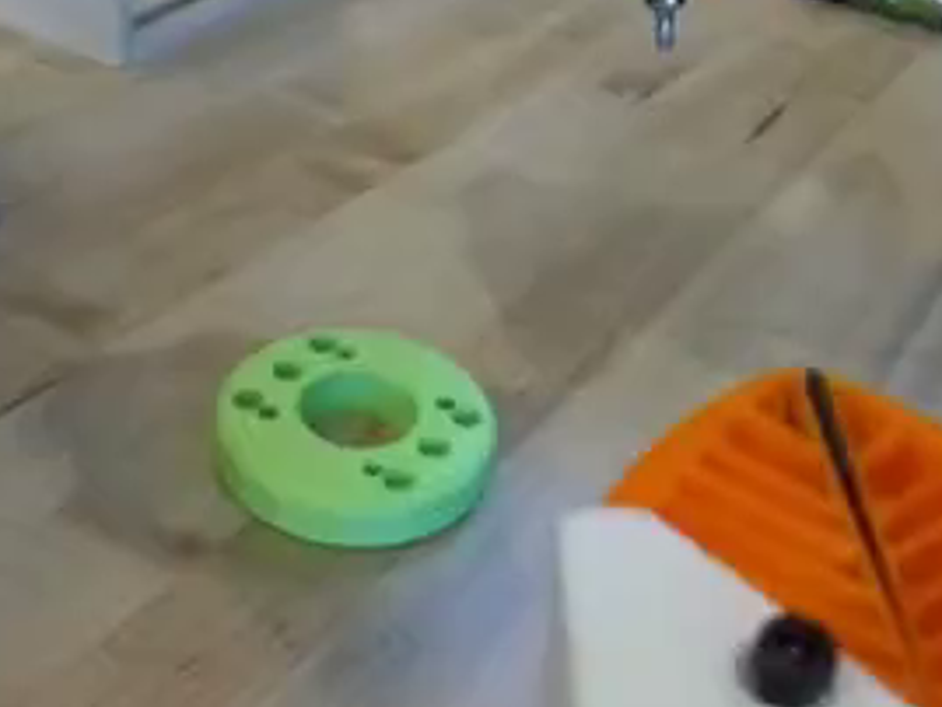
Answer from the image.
Could you estimate how far the bright green disc at [351, 411] is from the camera (cm)?

Looks like 42.1 centimeters.

How broad is the bright green disc at [351, 411] (cm)?

roughly 8.6 centimeters

